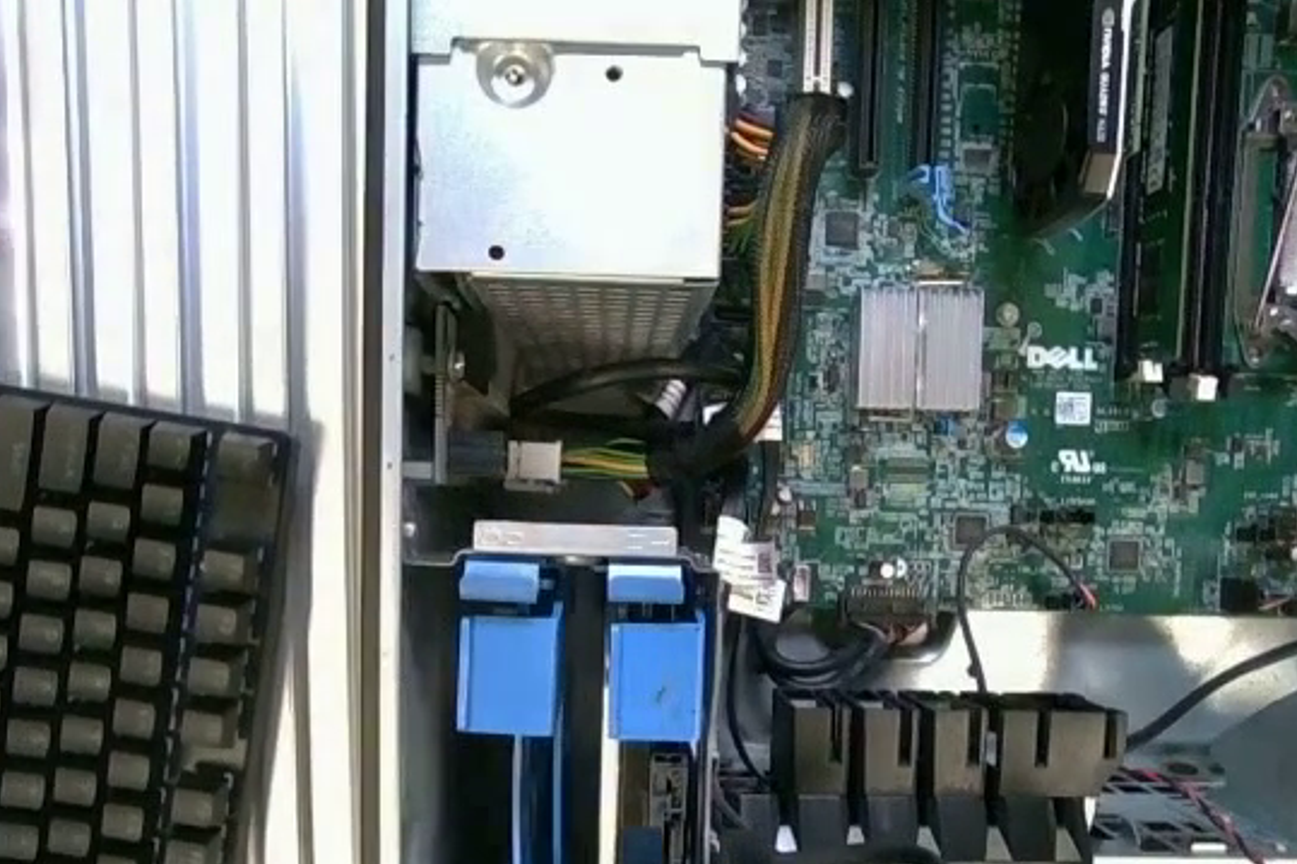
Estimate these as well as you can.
Q1. Grasp planning: width of the silver heatsink near [920, 328]?
A1. About 4.5 cm.

Q2. Could you work out the distance between the silver heatsink near [920, 328] and the motherboard near [1004, 369]?
A2. About 3.7 cm.

